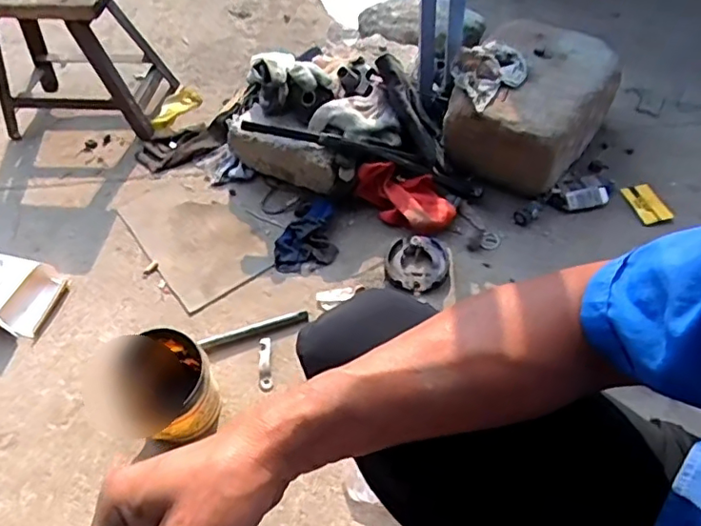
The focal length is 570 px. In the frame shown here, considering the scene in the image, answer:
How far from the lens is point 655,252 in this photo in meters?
0.34

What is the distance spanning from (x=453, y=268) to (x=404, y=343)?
19.13 inches

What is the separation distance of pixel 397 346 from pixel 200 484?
0.14 metres

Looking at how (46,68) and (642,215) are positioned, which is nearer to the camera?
(642,215)

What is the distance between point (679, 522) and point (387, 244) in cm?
56.0

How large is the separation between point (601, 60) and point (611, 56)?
0.047ft

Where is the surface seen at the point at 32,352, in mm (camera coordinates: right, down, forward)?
(-447, 126, 822)

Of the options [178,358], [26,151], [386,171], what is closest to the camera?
[178,358]

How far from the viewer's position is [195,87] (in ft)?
3.56

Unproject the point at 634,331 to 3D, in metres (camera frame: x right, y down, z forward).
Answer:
(0.167, 0.040, 0.331)

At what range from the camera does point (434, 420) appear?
36.2 cm

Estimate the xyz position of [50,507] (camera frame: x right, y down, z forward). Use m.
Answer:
(-0.361, 0.295, 0.703)

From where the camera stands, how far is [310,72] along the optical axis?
0.85 m

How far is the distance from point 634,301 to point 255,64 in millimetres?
720

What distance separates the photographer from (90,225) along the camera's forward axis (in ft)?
3.10

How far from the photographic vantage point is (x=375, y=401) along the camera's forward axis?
1.143 feet

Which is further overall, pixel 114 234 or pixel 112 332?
pixel 114 234

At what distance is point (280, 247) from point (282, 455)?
0.58 m

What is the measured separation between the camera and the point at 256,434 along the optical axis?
331 mm

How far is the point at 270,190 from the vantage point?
3.144ft

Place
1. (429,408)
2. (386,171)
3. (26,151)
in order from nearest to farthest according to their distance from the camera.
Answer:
(429,408), (386,171), (26,151)

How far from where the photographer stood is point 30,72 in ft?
3.68

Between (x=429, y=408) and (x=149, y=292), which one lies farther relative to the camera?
(x=149, y=292)
